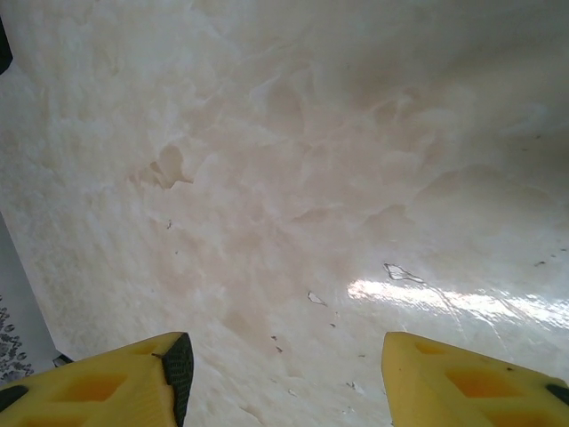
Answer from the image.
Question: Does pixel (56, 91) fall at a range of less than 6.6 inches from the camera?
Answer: Nope

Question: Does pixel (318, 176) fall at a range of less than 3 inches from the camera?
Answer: Nope

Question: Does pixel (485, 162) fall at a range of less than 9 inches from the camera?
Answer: Yep

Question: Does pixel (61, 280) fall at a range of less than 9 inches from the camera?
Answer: Nope

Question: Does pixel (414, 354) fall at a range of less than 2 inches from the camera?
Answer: Nope

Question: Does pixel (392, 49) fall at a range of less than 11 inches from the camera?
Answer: Yep

